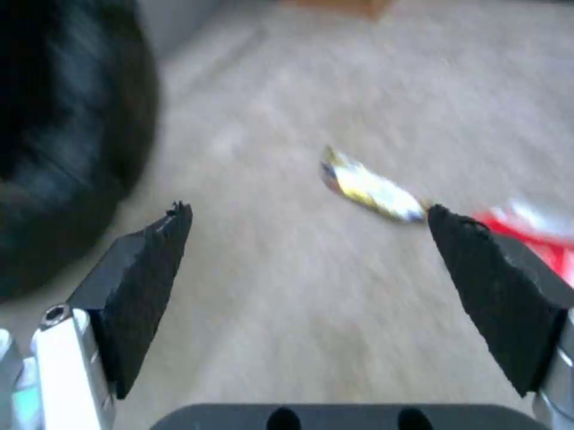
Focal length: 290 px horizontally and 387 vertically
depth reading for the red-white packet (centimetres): 37.0
